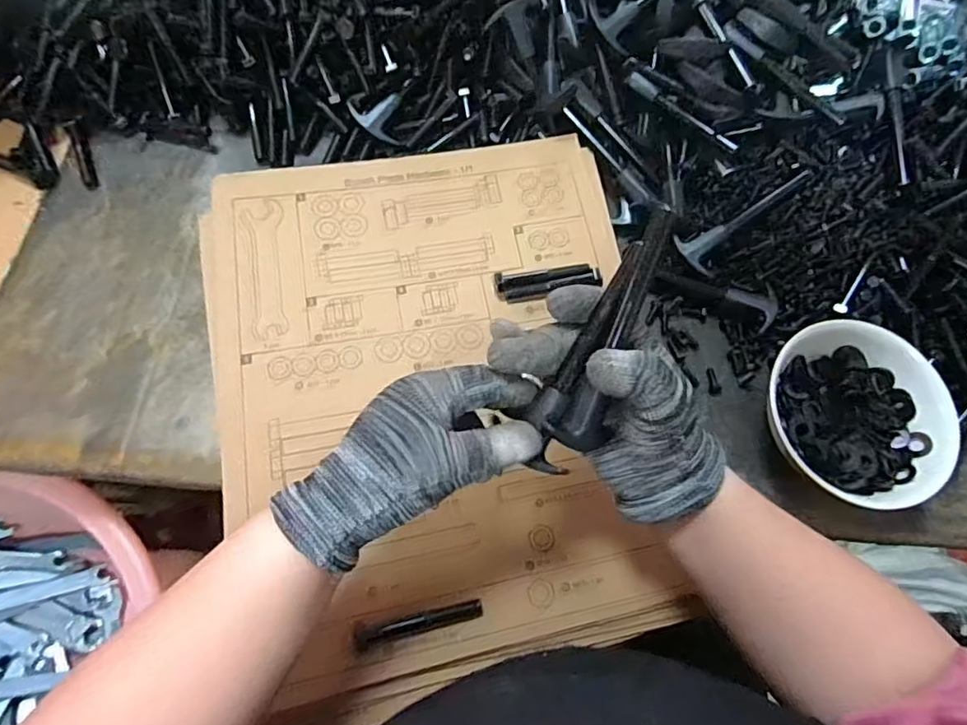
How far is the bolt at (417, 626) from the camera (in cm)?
34.9
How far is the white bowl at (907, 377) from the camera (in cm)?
42.8
